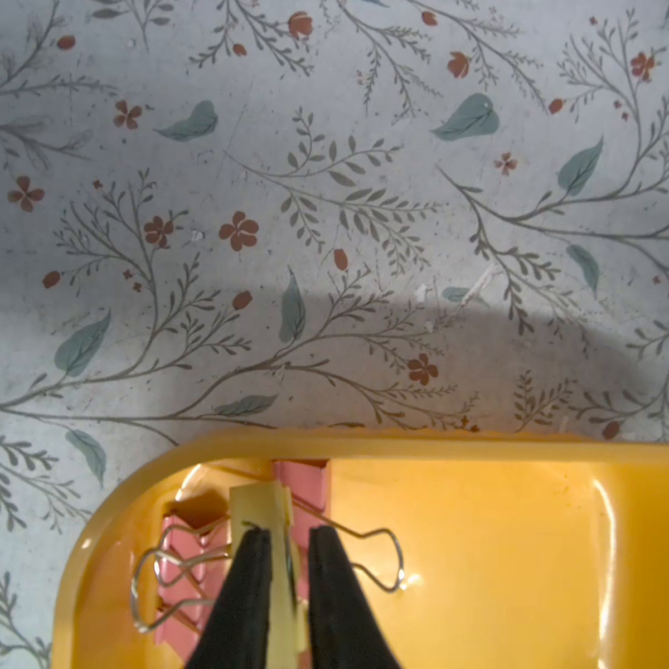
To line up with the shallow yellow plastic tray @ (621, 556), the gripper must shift right.
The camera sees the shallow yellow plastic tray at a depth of eighteen centimetres.
